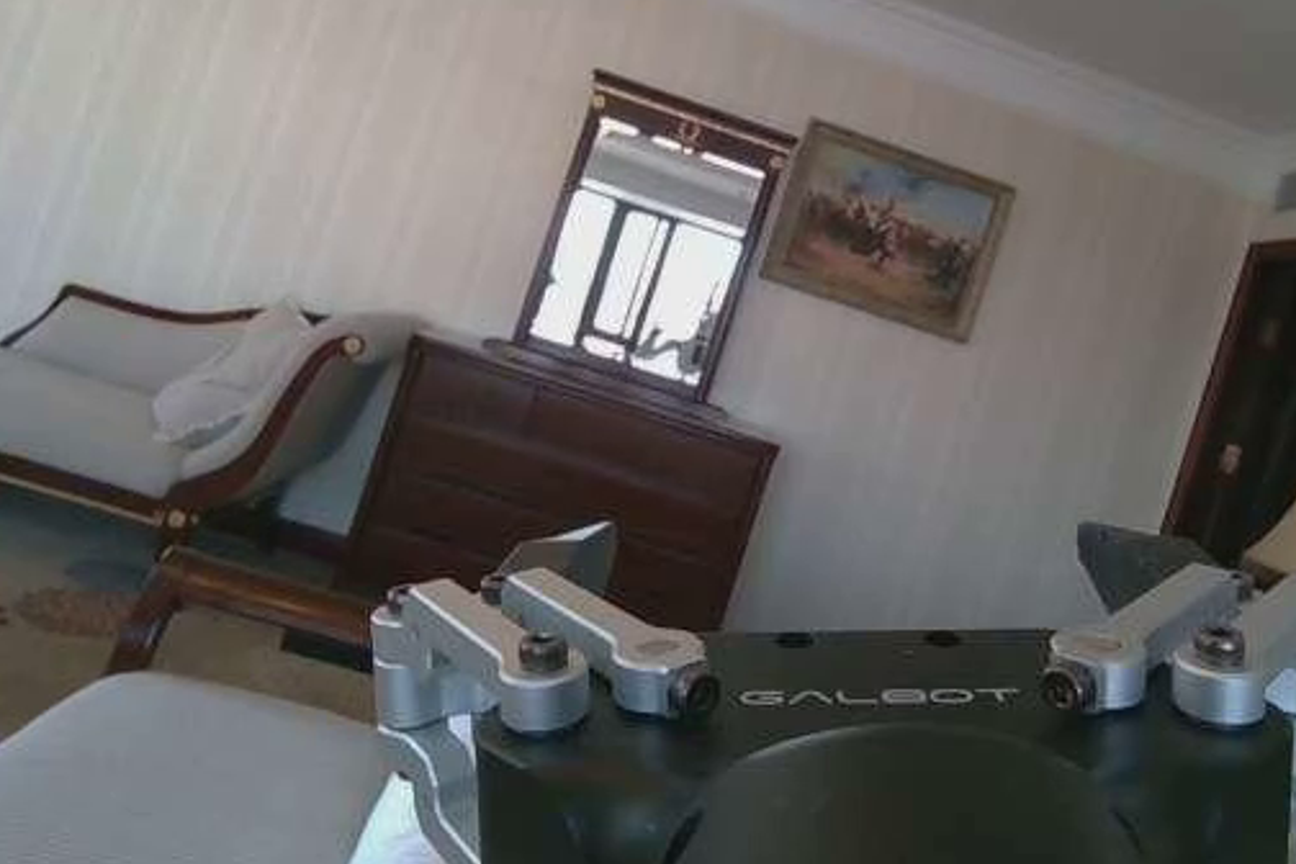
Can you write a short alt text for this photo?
A tilted view past a robot gripper of a room with a pale sofa, a dark wooden dresser, a mirror and a framed painting.
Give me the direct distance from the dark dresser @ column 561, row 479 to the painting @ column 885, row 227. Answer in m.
1.46
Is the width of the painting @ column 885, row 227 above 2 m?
No.
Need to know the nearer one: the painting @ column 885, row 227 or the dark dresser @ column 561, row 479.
dark dresser
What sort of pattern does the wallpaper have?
Faint, pale stripes
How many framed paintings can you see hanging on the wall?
There is one framed painting on the wall.
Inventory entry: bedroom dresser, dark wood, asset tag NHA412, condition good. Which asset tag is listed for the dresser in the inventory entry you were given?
The dresser's asset tag is NHA412.
